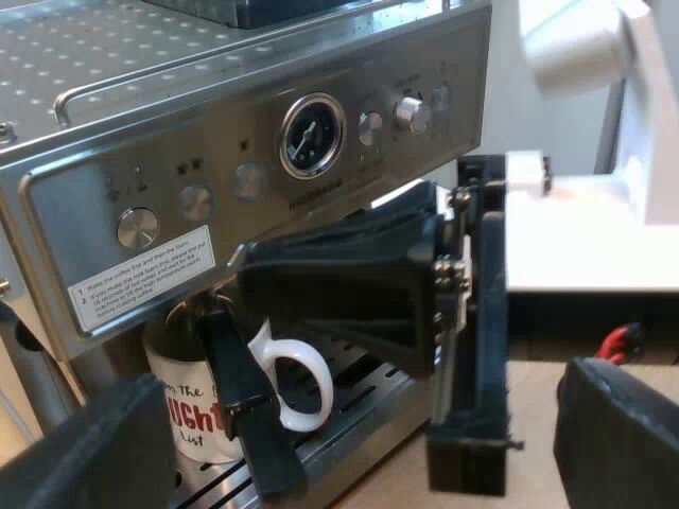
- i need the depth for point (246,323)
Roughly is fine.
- 42 cm.
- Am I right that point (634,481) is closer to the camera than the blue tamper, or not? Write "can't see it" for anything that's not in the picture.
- can't see it
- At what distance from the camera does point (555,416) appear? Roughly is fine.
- 54 cm.
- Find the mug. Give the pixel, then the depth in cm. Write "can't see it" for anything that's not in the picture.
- (197,415), 41 cm
